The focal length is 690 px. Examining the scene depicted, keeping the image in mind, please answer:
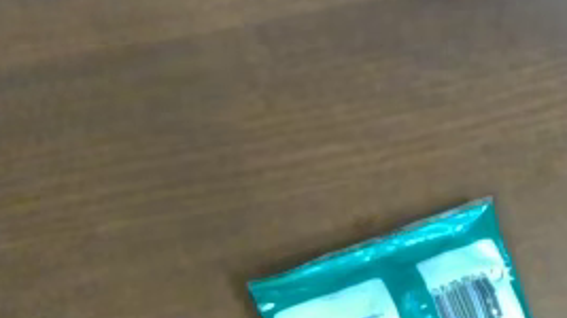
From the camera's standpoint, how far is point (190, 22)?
0.411 m

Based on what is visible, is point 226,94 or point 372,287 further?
point 226,94

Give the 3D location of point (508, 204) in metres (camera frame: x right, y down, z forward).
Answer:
(0.132, 0.027, 0.391)

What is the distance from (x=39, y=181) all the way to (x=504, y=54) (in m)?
0.277

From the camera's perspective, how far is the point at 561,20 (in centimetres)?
42.3

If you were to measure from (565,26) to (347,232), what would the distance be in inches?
7.74

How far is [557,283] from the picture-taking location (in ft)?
1.245

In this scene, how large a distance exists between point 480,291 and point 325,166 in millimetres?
110

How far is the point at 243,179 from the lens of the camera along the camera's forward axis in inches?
15.28

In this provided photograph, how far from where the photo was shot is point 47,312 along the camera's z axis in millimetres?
367

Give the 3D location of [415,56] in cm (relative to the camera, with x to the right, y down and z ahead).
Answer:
(8.0, -6.2, 41.2)

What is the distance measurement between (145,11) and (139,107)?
0.191ft

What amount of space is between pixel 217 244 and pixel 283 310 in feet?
0.171

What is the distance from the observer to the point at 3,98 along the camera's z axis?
1.293 ft

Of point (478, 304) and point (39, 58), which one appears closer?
point (478, 304)

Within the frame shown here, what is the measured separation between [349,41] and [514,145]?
0.386 feet

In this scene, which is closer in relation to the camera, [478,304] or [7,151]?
[478,304]

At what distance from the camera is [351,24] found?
1.363ft

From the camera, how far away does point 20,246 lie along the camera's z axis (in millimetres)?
374

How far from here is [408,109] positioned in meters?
0.403

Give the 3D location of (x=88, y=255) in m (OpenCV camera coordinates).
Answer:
(-0.099, 0.050, 0.374)
